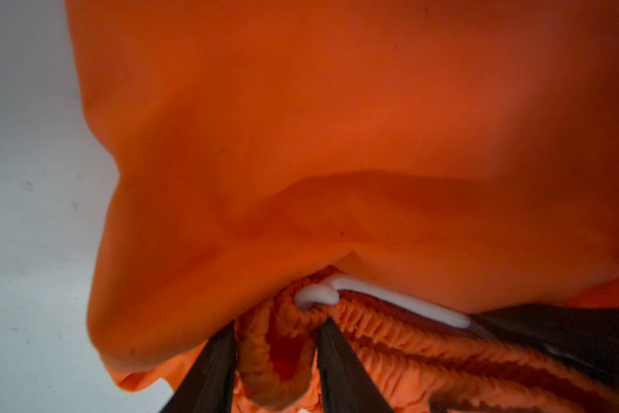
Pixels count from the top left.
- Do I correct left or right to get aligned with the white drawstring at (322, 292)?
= right
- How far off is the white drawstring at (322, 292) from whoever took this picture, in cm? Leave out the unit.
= 8.8
